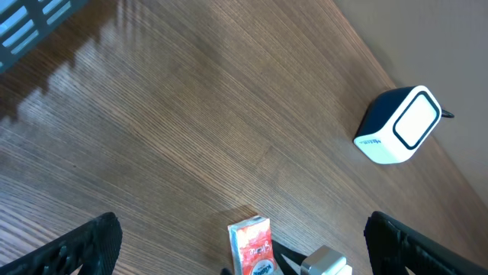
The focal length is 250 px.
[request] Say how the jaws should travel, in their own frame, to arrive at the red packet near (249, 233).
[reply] 0.6 cm to the right, 17.0 cm down, 15.4 cm forward.
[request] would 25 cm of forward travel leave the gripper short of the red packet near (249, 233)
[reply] No.
